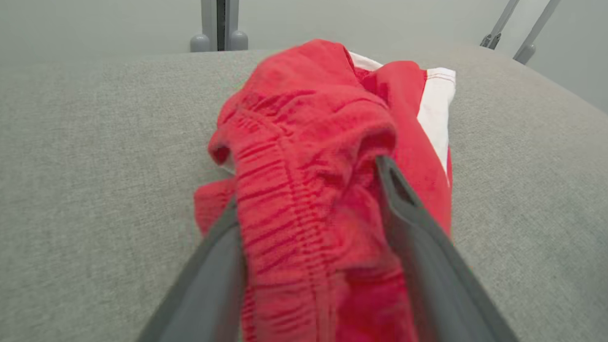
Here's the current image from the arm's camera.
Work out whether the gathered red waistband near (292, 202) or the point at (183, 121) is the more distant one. the point at (183, 121)
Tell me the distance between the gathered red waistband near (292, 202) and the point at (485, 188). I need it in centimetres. 20.1 cm
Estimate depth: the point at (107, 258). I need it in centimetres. 15.3 cm
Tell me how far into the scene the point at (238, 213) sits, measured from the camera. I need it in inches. 3.4 in
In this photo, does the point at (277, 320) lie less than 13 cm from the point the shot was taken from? yes
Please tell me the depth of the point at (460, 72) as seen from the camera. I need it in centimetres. 39.0 cm
